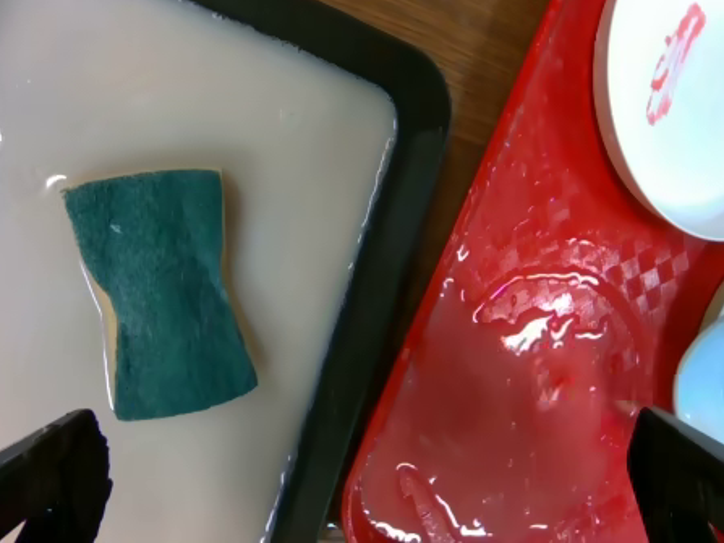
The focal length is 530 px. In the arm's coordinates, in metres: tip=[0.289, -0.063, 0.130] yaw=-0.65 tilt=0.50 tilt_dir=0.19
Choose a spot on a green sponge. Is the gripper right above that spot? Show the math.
Green sponge: pixel (166, 290)
Where the gripper would land: (260, 303)
Error right in the image: about -0.036 m
Error up in the image: about 0.010 m
Image right, in the arm's axes = (cos(yaw), sin(yaw)) = (cos(-0.65), sin(-0.65)) = (0.796, -0.605)
Image up, in the arm's axes = (-sin(yaw), cos(yaw)) = (0.605, 0.796)
Move = error right * image right + error up * image up = -0.036 * (0.796, -0.605) + 0.010 * (0.605, 0.796) = (-0.023, 0.030) m
New position = tip + move = (0.289, -0.063) + (-0.023, 0.030) = (0.266, -0.033) m
Length of the move = sqrt((-0.023)^2 + 0.030^2) = 0.038 m
Lined up (within 0.02 m)? 0.038 >= 0.02, so no
